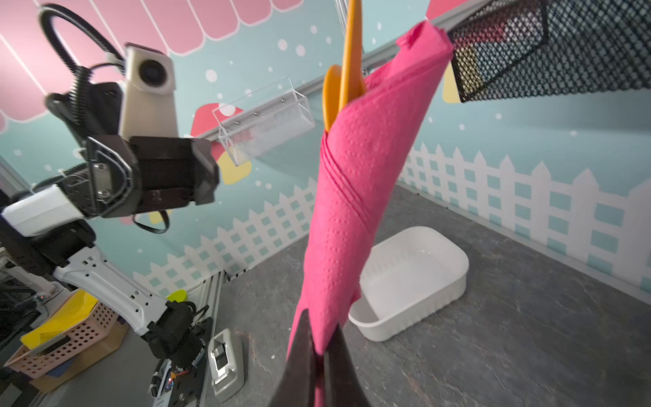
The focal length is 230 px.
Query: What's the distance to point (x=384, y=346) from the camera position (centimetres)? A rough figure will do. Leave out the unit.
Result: 41
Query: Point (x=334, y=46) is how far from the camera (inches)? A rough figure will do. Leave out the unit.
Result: 29
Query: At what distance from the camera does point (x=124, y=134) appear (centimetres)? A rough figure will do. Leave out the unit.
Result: 22
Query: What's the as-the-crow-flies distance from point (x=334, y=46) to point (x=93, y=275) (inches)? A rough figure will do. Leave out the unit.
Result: 32
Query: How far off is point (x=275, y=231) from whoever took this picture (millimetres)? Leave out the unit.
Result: 864
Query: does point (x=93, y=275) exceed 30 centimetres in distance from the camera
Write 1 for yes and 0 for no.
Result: 1
